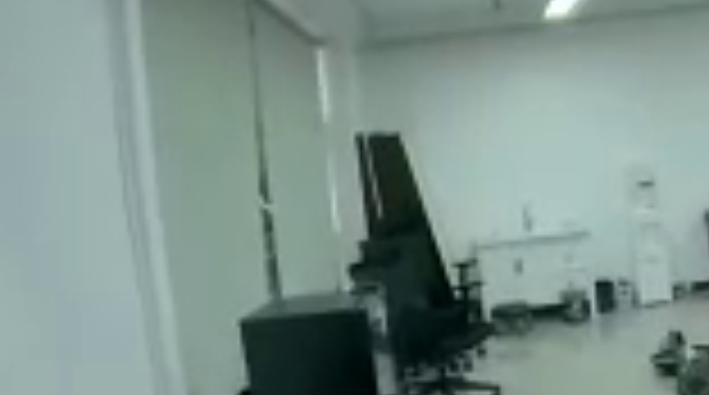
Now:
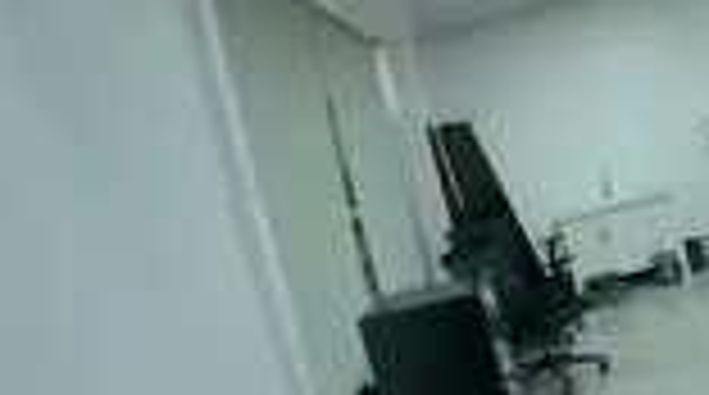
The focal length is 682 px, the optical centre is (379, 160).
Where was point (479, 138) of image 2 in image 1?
[407, 152]
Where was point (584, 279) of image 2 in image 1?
[492, 306]
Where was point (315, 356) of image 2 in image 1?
[190, 353]
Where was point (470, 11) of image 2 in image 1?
[416, 25]
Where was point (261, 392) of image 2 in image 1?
[130, 390]
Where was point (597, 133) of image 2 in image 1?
[525, 164]
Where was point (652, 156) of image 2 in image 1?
[576, 194]
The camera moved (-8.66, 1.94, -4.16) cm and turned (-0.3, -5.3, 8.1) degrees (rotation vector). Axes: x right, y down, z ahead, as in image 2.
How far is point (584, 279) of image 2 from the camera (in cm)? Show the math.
In image 1: (492, 306)
Lens distortion: small
With the camera's turn undone = (492, 306) rotated by (0.3, 5.3, -8.1) degrees = (577, 283)
Disparity in x = 577 − 584 = -7 px, too small to triangulate
Depth ≈ 483.3 cm
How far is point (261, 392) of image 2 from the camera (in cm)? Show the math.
In image 1: (130, 390)
Lens distortion: too large to triangulate
Depth ≈ 170.2 cm
